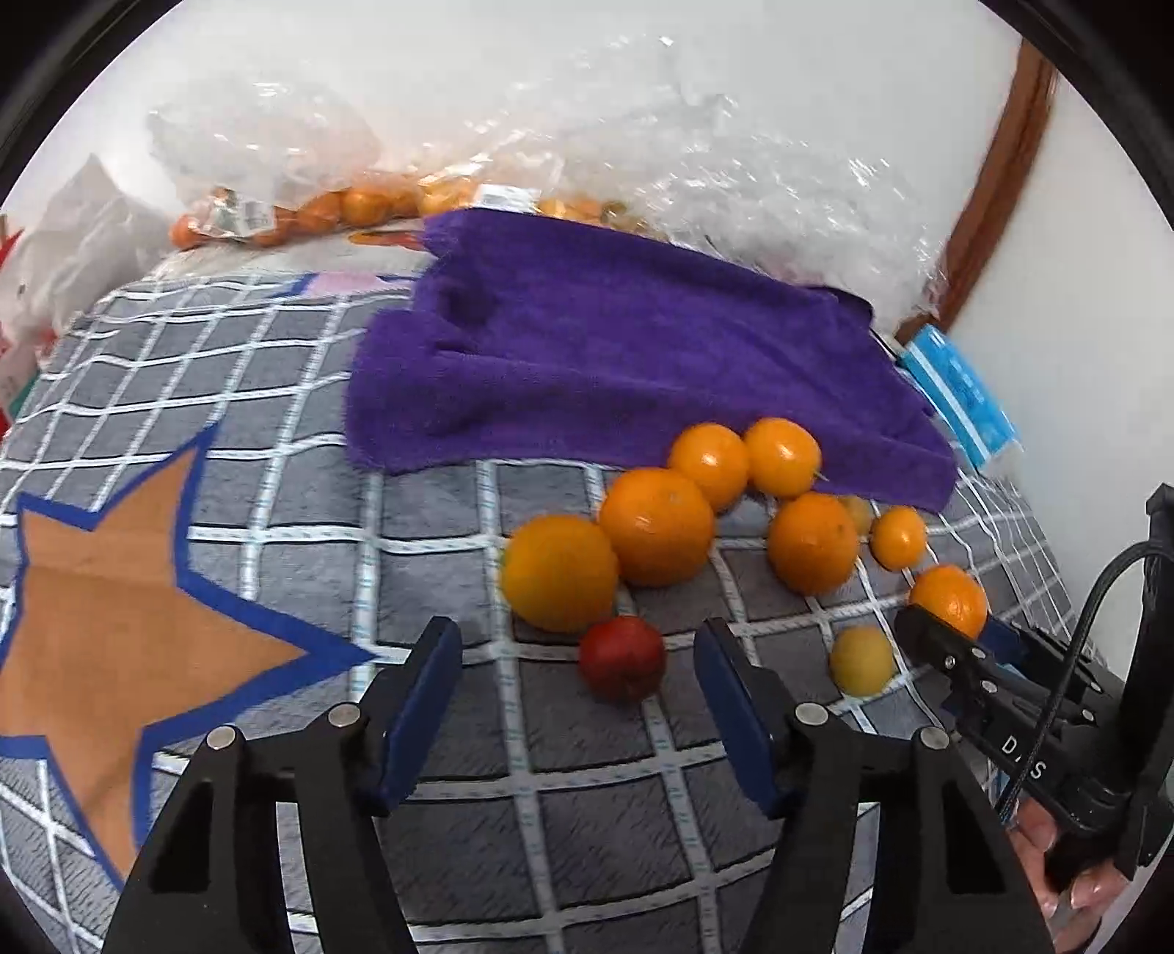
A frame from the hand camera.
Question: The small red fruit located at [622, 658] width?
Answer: 2.4 cm

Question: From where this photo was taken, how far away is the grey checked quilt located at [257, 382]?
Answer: 16.1 cm

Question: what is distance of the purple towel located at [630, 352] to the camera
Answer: 23.6 cm

